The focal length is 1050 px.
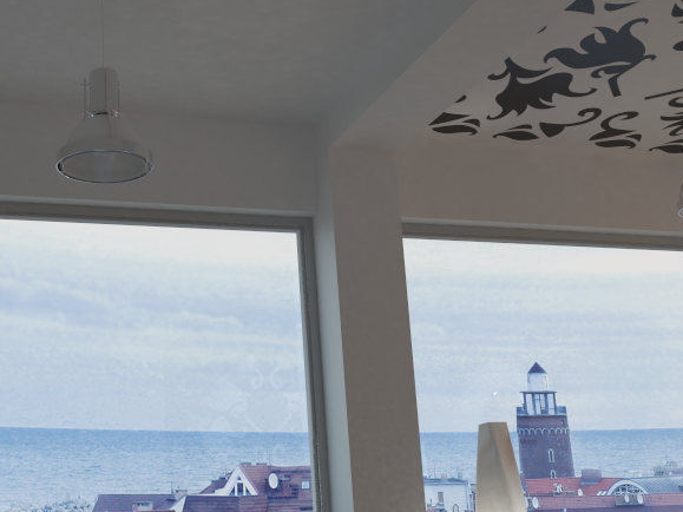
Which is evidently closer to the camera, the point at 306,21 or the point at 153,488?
the point at 306,21

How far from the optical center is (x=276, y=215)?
5808 mm

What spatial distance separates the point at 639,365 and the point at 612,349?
0.67ft

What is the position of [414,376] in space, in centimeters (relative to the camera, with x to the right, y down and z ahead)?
(41, 68, 590)

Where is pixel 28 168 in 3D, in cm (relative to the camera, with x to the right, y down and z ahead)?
(-159, -45, 525)

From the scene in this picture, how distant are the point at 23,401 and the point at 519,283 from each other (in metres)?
2.98

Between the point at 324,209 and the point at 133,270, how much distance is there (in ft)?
3.57

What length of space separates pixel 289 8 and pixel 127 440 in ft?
7.40

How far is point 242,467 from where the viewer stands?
538 cm

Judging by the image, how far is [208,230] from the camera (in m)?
5.67

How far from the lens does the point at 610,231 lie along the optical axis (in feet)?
21.7

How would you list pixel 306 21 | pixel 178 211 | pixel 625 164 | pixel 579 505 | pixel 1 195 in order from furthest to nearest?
pixel 625 164 > pixel 579 505 > pixel 178 211 > pixel 1 195 > pixel 306 21

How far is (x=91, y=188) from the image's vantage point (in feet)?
17.5

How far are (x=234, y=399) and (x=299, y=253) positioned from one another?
918mm

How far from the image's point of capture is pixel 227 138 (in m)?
5.72

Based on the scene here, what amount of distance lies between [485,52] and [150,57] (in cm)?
156

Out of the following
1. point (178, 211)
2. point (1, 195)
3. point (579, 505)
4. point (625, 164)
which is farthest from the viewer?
point (625, 164)

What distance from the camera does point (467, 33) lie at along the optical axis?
14.9ft

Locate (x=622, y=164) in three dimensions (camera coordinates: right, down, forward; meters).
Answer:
(1.75, -0.57, 6.72)

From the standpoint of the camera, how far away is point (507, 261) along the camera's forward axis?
635 centimetres

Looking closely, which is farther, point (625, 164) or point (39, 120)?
point (625, 164)

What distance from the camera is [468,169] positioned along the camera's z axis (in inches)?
247
